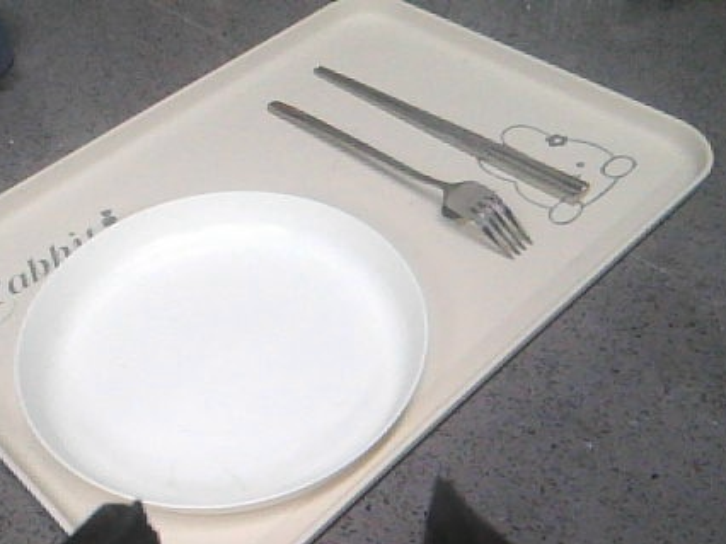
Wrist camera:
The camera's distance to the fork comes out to 43.6 cm.
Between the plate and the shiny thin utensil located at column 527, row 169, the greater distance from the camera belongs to the shiny thin utensil.
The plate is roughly 18.0 cm across.
